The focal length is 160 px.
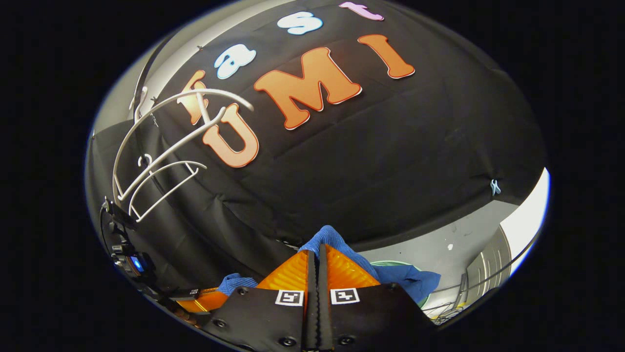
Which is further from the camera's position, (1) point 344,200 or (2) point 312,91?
(1) point 344,200

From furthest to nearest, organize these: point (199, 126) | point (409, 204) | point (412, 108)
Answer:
1. point (409, 204)
2. point (199, 126)
3. point (412, 108)

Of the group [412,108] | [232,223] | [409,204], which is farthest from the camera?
[232,223]

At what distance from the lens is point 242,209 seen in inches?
34.77

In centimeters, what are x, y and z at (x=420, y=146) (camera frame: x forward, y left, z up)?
(60.7, -51.3, 17.8)

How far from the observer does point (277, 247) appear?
995 millimetres

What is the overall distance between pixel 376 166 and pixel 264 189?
1.905 ft

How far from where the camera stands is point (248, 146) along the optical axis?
685mm

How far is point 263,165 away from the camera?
738mm

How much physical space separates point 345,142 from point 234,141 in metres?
0.530

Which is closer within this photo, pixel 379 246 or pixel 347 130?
pixel 347 130

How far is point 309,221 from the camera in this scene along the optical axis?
888 mm

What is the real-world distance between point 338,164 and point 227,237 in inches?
36.72

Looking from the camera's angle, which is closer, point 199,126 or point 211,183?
point 199,126

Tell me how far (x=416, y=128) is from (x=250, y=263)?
1.408 metres

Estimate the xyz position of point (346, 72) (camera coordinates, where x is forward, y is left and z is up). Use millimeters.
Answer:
(496, -139, 505)

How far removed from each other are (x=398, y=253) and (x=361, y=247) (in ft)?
1.100

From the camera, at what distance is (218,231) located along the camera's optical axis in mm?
896

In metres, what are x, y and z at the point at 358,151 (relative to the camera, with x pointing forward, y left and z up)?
(0.666, -0.201, 0.141)

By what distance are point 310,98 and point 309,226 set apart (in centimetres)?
77.9

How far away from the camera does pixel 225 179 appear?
799mm

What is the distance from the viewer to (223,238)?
905 mm

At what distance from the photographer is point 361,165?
2.281ft
